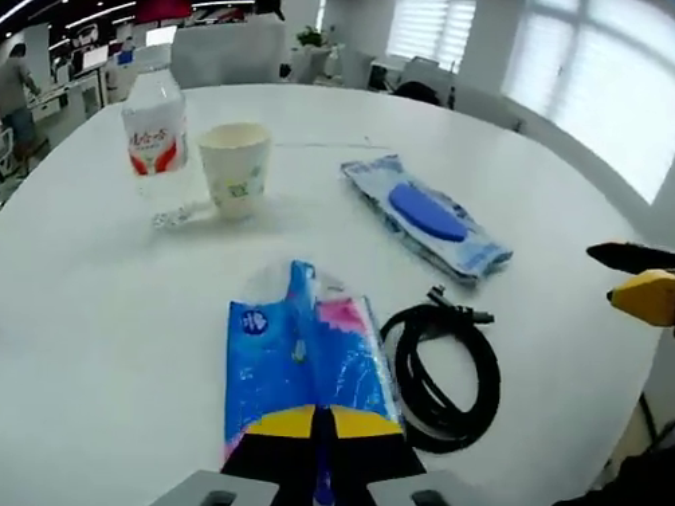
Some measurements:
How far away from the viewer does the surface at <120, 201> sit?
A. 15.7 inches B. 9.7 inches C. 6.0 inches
A

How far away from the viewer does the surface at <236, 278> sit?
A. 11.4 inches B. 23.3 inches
A

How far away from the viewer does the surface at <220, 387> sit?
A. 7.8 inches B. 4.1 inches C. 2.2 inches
A

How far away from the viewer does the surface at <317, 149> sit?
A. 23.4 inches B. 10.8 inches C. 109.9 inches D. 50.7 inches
A

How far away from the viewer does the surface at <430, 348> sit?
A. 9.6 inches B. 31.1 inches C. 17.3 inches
A

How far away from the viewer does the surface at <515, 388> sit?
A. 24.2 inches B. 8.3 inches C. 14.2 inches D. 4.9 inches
B

